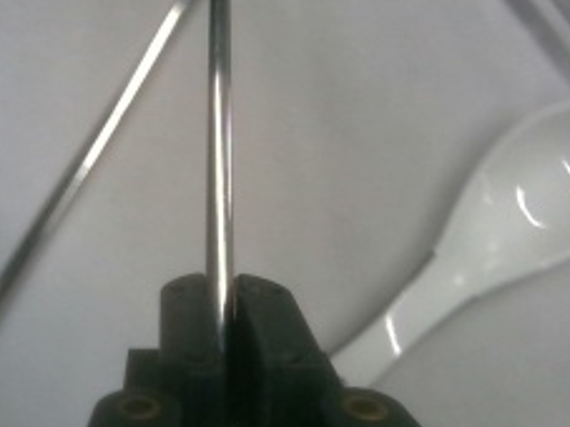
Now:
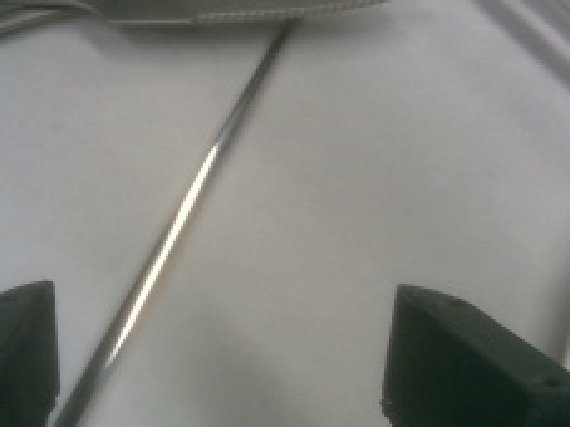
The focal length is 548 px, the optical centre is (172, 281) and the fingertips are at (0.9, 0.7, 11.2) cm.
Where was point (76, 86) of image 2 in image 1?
out of view
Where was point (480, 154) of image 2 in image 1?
[405, 51]
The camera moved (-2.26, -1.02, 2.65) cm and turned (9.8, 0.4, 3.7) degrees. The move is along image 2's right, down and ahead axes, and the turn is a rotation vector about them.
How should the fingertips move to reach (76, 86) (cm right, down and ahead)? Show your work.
Same point in image 1: out of view, so can't triangulate
Depth by eye ~ 17.7 cm
Right of the camera = (x - centre x) * depth / focal length = (76 - 172) * 17.7 / 548 = -3.1 cm
Down from the camera = (y - centre y) * depth / focal length = (86 - 281) * 17.7 / 548 = -6.3 cm
From the fingertips = (right, down, depth) - fingertips = (-3.1, -6.3, 17.7) - (0.9, 0.7, 11.2) = (-4.0, -7.0, 6.5) cm
If I closed now, would that point be between the fingertips? no
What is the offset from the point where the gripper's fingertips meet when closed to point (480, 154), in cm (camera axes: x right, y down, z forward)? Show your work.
Same point in image 1: (405, 51)
Lens distortion: small
With the camera's turn undone = (405, 51) rotated by (-9.8, -0.4, -3.7) degrees = (376, 142)
Parallax in x = 376 - 480 = -104 px
Pixels from centre = 376 - 172 = 204 px
Depth = (focal length * move right - pixels from centre * move ahead) / parallax = (548 * (-2.26) - 204 * 2.65) / (-104) = (-1238.48 - 540.6) / (-104) = -1779.08 / (-104) = 17.1 cm
Right of the camera = (x - centre x) * depth / focal length = (480 - 172) * 17.1 / 548 = 9.6 cm
Down from the camera = (y - centre y) * depth / focal length = (154 - 281) * 17.1 / 548 = -4.0 cm
From the fingertips = (right, down, depth) - fingertips = (9.6, -4.0, 17.1) - (0.9, 0.7, 11.2) = (8.7, -4.7, 5.9) cm
If I closed now, would that point be between the fingertips? no
